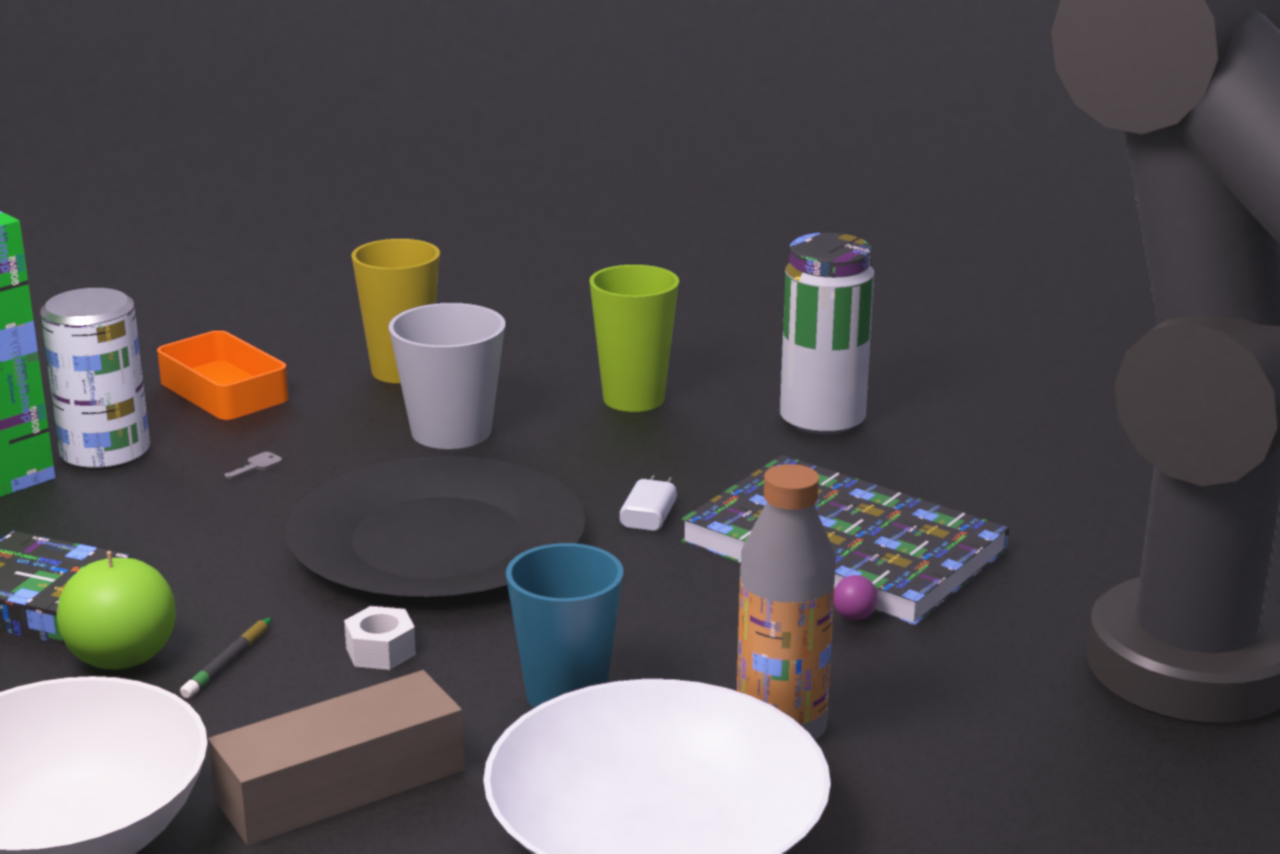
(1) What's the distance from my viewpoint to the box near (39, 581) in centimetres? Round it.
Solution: 124 cm or so.
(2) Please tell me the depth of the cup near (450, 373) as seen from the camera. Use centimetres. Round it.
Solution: Looks like 144 cm.
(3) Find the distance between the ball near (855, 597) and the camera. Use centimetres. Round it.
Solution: It's roughly 124 cm from the lens.
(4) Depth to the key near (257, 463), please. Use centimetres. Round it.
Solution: Approximately 145 cm.
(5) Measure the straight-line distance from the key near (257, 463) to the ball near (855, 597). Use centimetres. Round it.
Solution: The distance is about 48 cm.
